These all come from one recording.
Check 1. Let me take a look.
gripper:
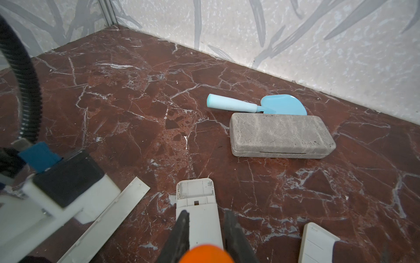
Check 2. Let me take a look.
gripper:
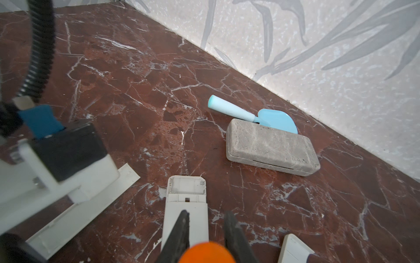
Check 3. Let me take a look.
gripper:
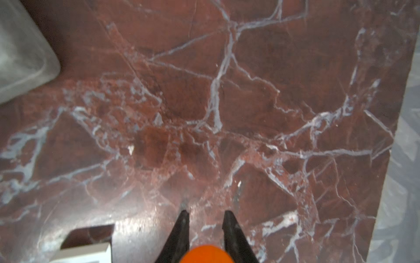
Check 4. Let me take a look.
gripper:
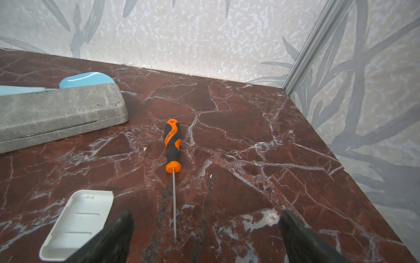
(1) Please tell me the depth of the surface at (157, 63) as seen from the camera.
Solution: 41.1cm
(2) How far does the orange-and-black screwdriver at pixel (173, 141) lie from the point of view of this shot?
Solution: 21.1cm
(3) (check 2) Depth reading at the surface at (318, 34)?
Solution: 33.7cm
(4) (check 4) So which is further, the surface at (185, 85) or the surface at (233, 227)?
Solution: the surface at (185, 85)
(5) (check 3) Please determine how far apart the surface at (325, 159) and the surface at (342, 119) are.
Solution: 4.7cm
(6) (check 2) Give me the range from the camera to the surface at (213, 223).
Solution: 19.6cm
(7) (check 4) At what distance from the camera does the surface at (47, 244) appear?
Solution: 12.5cm
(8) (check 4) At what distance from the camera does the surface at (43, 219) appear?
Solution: 14.4cm
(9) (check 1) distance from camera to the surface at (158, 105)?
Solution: 31.6cm
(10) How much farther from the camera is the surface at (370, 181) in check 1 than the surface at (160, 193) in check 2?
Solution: 3.3cm
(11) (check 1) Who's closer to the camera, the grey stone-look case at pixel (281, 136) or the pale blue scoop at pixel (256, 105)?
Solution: the grey stone-look case
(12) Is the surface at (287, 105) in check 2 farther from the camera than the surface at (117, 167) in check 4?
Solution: yes
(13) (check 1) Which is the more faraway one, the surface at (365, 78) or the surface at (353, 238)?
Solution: the surface at (365, 78)
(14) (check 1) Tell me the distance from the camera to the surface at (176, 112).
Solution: 30.6cm
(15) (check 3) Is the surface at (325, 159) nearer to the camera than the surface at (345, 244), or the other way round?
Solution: the surface at (325, 159)
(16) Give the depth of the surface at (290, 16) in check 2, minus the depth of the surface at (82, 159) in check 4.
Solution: 15.8cm
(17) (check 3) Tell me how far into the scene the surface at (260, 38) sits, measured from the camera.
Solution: 12.9cm
